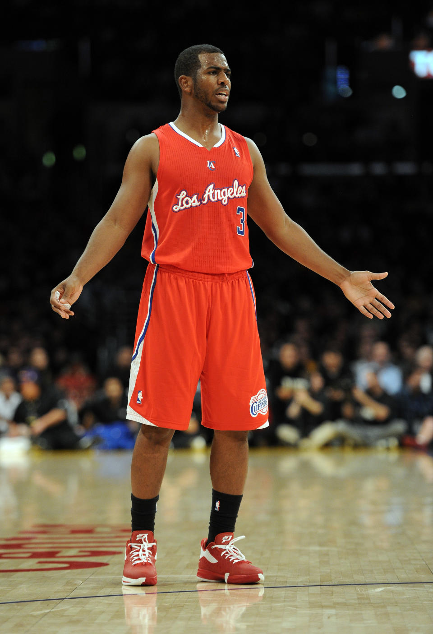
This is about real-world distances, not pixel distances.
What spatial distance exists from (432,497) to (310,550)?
351 cm

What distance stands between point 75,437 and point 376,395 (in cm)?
365

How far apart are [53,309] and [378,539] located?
2359mm

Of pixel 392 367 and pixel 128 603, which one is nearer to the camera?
pixel 128 603

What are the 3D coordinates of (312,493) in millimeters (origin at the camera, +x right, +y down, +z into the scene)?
(642, 1184, 10328)

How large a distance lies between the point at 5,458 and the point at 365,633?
12.8m

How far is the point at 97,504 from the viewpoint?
31.2 feet

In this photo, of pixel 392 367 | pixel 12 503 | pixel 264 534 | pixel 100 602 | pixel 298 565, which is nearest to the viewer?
pixel 100 602

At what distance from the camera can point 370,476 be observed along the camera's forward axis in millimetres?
12297

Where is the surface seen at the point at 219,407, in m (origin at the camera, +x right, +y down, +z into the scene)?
(0.01, 0.33, 5.59)

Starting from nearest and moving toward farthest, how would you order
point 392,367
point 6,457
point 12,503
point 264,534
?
point 264,534 → point 12,503 → point 6,457 → point 392,367

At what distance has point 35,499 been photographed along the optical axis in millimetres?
10133

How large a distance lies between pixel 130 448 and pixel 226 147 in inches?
504

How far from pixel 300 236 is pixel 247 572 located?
1.41 m

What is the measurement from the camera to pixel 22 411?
731 inches

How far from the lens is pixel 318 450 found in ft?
59.2

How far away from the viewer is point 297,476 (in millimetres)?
12578

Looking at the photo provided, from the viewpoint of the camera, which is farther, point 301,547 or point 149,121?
point 149,121

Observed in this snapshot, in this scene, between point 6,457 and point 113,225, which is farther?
point 6,457

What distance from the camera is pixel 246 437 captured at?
229 inches

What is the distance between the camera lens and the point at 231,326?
18.4 ft

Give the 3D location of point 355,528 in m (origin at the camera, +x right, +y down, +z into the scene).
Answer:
(0.69, 1.04, 7.61)

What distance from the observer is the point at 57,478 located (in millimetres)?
12539
